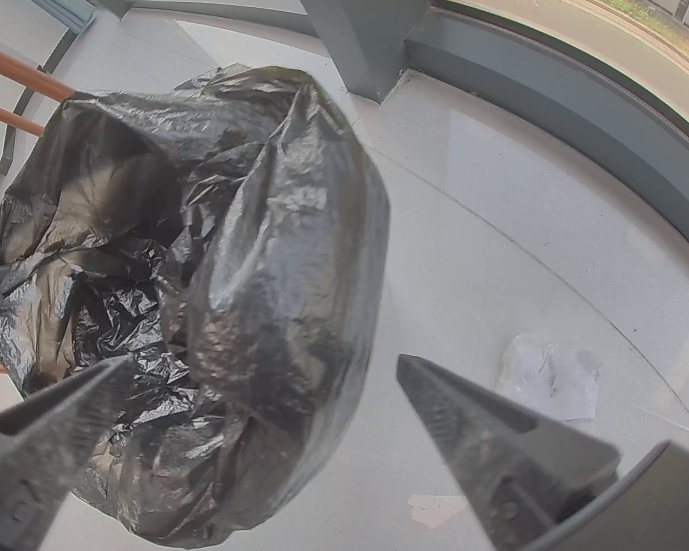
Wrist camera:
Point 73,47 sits 0.989 m from the camera.
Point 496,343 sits 0.304 m from the camera.
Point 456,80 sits 0.322 m from the camera.
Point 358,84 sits 0.341 m from the camera.
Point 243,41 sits 0.460 m from the camera.
